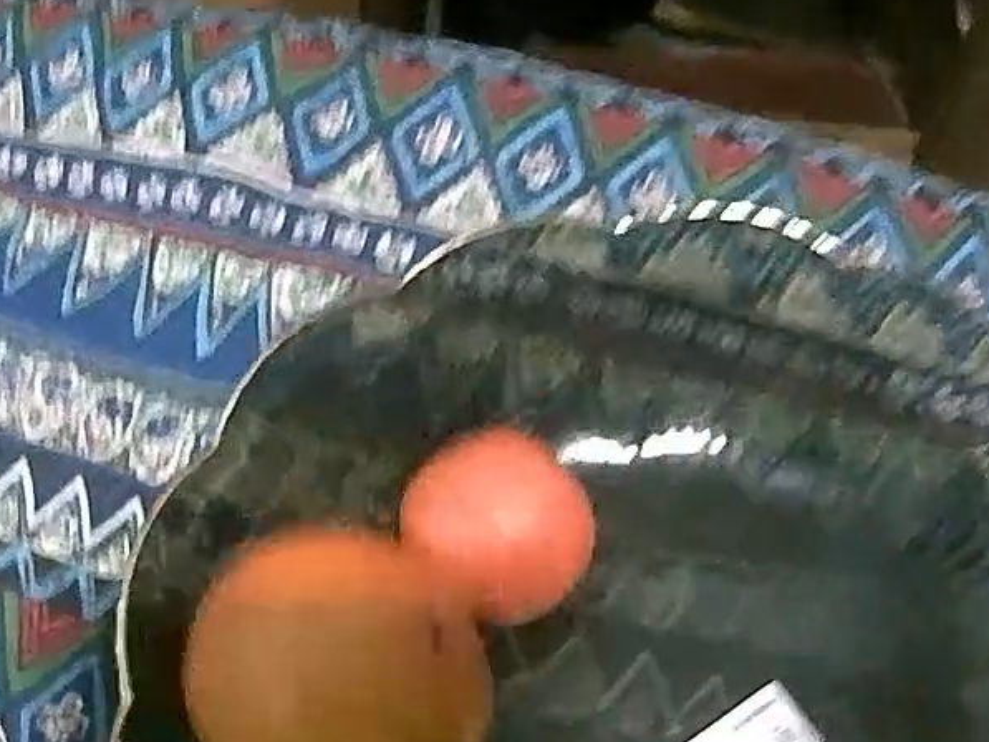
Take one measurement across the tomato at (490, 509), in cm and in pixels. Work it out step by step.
Actual span ≈ 4.4 cm
Edges: (432, 455), (573, 587)
Span in the image = √((573 − 432)² + (587 − 455)²) = 193 px
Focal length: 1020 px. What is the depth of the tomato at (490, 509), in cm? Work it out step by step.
Depth = focal length × actual span ÷ span in the image = 1020 × 4.4 ÷ 193 = 23.3 cm
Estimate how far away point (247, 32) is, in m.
0.323
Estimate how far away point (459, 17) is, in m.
0.771
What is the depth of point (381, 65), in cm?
31.9
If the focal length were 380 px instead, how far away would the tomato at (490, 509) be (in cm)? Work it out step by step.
Depth = focal length × actual span ÷ span in the image = 380 × 4.4 ÷ 193 = 8.7 cm
